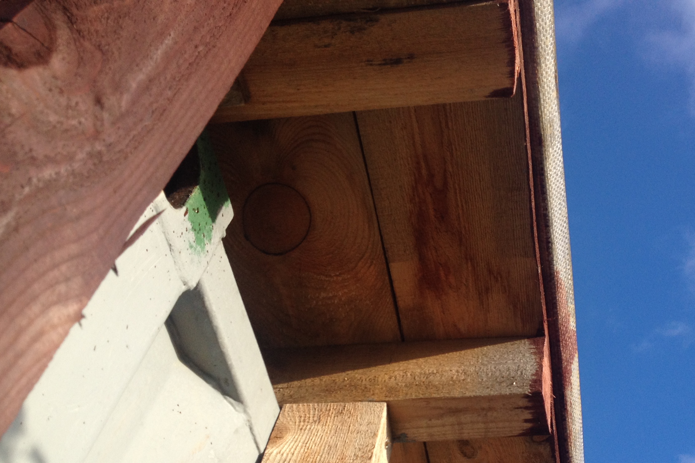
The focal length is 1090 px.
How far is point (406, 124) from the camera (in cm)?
95.1
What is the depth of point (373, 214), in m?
1.00
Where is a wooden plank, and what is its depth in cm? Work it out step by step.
Location: (427, 384)
Edge pixels: (268, 370), (549, 394)
Size in pixels = sqrt((549 - 268)^2 + (394 - 370)^2) = 282 px
Actual size ≈ 26.7 cm
Depth = focal length * actual size / size in pixels = 1090 * 26.7 / 282 = 103.2 cm
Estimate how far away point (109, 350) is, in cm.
69.8
